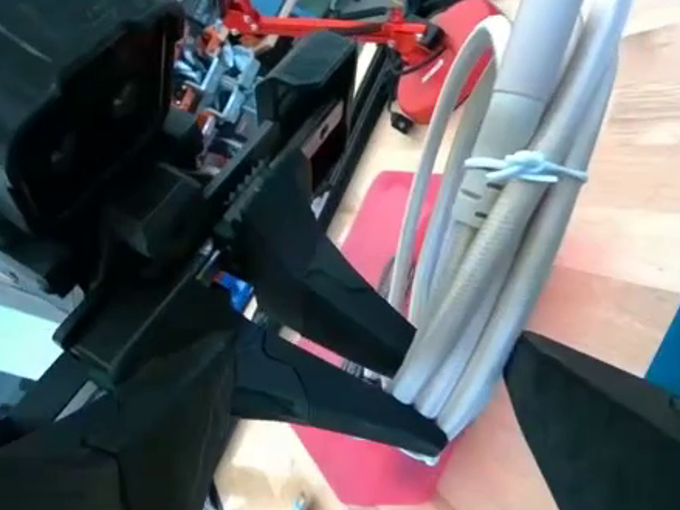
distance camera point <199, 416>
8.1 centimetres
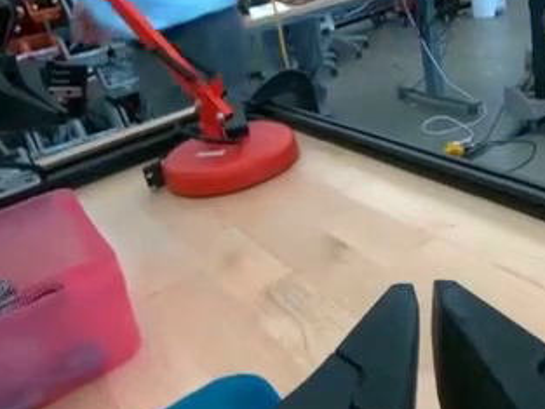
distance camera point <490, 270>
34.7 centimetres
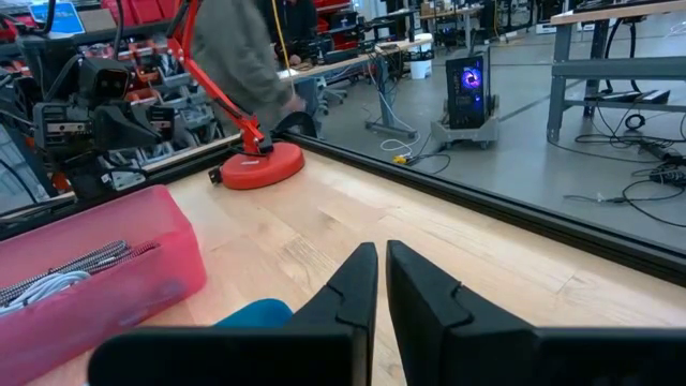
distance camera point <378, 139>
318.9 centimetres
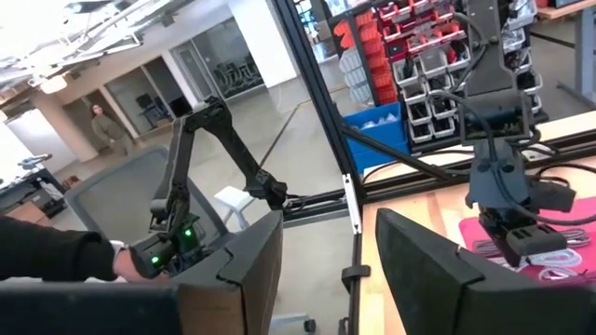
distance camera point <566, 141>
67.8 centimetres
